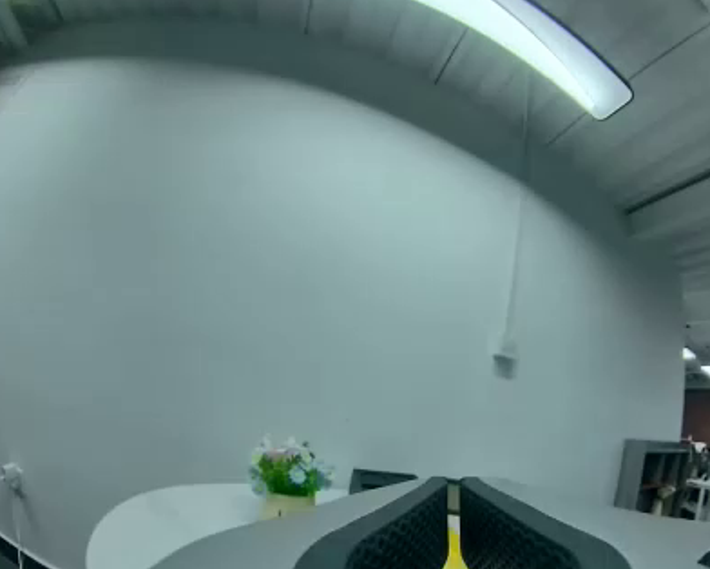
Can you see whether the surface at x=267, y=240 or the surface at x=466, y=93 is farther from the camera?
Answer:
The surface at x=466, y=93
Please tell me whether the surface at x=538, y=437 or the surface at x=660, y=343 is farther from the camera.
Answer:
The surface at x=660, y=343
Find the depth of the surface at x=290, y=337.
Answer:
82 centimeters
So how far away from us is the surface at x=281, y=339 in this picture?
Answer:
81 centimeters
